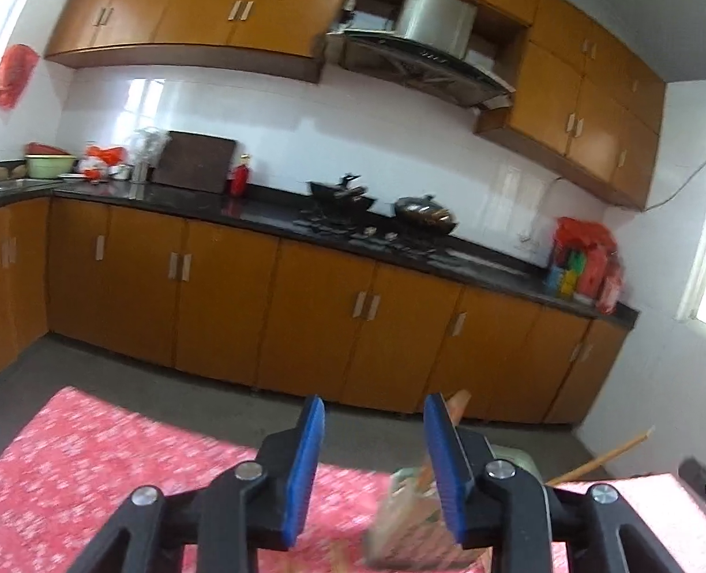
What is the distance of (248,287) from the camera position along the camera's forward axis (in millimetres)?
1330

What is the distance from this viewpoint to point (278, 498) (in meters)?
0.070

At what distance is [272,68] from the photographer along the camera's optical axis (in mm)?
1478

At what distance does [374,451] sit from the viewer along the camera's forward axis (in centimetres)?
134.6

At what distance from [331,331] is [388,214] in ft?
2.518

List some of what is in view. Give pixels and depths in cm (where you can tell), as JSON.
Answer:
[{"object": "red floral tablecloth", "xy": [88, 490]}, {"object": "boxy utensil holder", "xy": [405, 530], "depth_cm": 25.3}]

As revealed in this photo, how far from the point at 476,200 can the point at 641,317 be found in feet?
3.931

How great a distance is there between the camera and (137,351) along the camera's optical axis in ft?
4.463

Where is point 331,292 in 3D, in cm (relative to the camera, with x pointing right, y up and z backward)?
(-8.1, -2.3, -137.0)

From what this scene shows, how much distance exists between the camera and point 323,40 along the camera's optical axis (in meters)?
1.268

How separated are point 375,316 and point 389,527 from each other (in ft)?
3.821

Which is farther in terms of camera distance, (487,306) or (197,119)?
(197,119)

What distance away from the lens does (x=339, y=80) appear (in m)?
1.647

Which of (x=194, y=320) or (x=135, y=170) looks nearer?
(x=194, y=320)

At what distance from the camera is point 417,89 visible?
1.664m

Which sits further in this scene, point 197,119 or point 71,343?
point 197,119

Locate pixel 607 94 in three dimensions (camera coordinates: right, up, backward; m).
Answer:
(1.378, 1.123, -1.385)

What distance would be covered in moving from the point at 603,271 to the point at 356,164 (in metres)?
1.504
